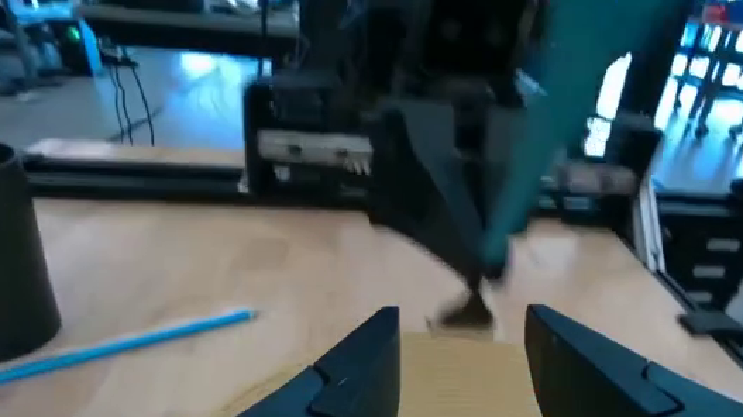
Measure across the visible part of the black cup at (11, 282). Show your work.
Physical size ≈ 13.7 cm
Edges: (11, 148), (11, 358)
Size in pixels = 358 - 148 = 210 px
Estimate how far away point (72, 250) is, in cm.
41.3
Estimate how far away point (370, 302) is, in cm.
39.0
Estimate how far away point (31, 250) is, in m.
0.291
